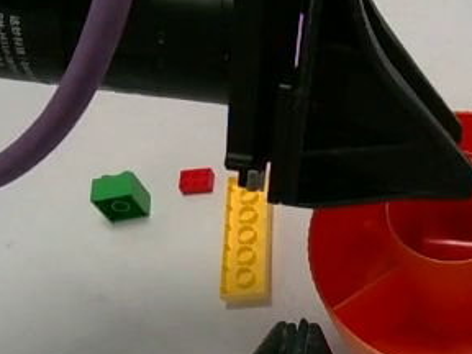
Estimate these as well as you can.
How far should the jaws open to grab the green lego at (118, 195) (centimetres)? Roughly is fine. 4 cm
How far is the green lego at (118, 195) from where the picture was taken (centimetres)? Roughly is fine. 45 cm
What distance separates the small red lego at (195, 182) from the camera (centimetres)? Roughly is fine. 47 cm
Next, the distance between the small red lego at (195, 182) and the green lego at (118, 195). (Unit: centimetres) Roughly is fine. 6 cm
